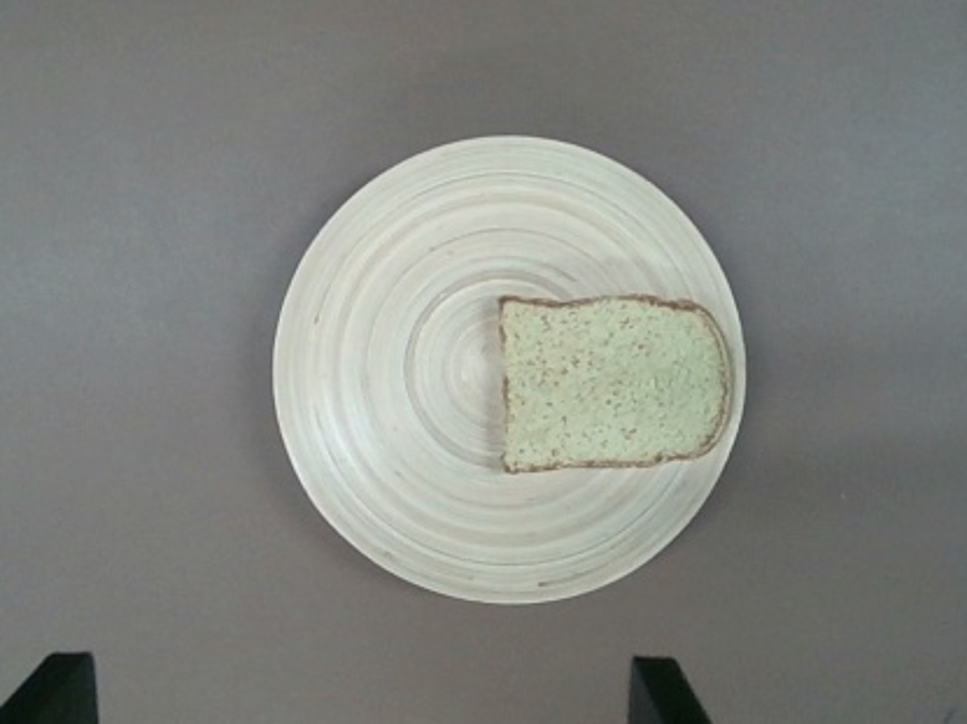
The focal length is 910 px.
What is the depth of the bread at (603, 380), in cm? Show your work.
True size ~ 14.2 cm
Edge pixels: (504, 384), (729, 377)
Apparent size = sqrt((729 - 504)**2 + (384 - 377)**2) = 225 px
Distance = focal length * true size / apparent size = 910 * 14.2 / 225 = 57.4 cm
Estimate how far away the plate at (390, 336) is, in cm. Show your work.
True size ~ 30.2 cm
Edge pixels: (273, 370), (744, 370)
Apparent size = 744 - 273 = 471 px
Distance = focal length * true size / apparent size = 910 * 30.2 / 471 = 58.3 cm
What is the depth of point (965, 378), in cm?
61.2
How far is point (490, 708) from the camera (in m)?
0.64
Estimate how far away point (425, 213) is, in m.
0.59
